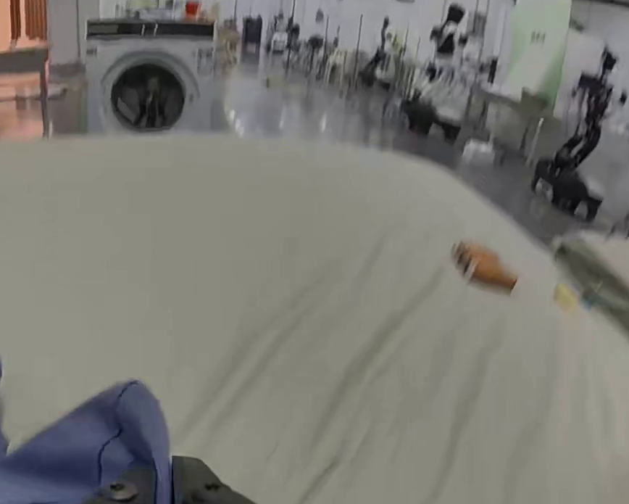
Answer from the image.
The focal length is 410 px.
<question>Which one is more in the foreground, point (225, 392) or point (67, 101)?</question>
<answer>point (225, 392)</answer>
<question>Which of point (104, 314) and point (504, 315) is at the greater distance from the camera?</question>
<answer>point (504, 315)</answer>
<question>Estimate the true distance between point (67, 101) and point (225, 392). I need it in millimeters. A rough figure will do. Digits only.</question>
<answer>4749</answer>
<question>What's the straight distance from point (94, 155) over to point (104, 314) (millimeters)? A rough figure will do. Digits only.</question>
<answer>466</answer>
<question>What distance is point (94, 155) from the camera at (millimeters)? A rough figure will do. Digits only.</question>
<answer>667</answer>
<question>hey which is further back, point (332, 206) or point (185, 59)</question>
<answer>point (185, 59)</answer>
